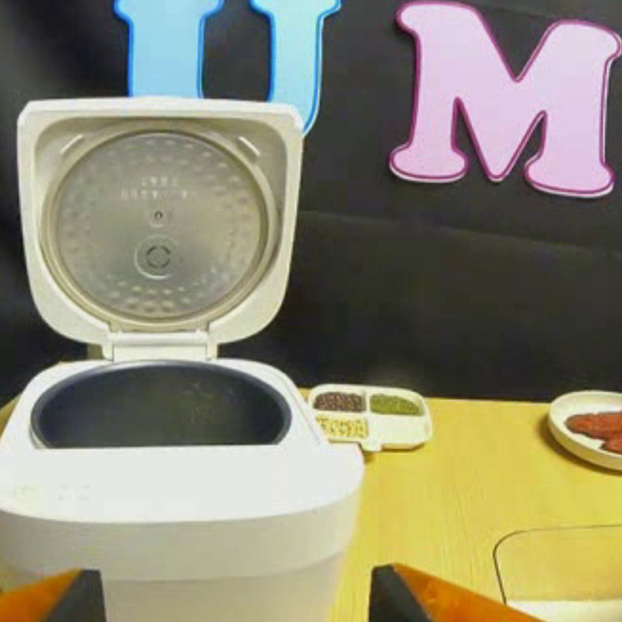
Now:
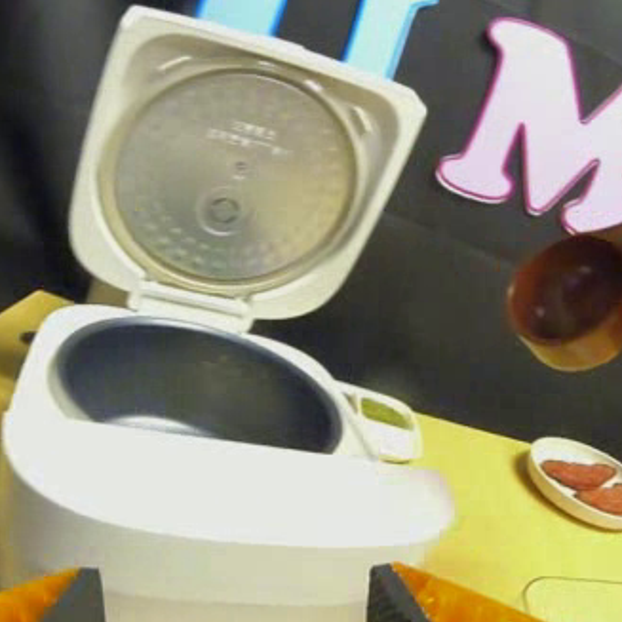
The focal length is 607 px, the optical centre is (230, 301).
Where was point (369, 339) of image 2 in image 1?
[365, 340]
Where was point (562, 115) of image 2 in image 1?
[494, 79]
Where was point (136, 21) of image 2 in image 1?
[28, 118]
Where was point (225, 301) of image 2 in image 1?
[186, 334]
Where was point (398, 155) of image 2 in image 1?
[292, 170]
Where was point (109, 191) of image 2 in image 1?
[56, 264]
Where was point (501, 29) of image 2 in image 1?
[409, 15]
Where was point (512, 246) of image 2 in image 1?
[484, 215]
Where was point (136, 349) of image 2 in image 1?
[111, 391]
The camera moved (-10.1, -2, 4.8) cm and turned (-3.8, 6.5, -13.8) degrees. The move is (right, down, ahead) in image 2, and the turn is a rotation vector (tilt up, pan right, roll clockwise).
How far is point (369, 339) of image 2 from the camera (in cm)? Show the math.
In image 1: (365, 340)
Lens distortion: too large to triangulate
Depth ≈ 86.7 cm
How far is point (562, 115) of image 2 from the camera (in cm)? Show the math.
In image 1: (494, 79)
Lens distortion: too large to triangulate
Depth ≈ 74.3 cm
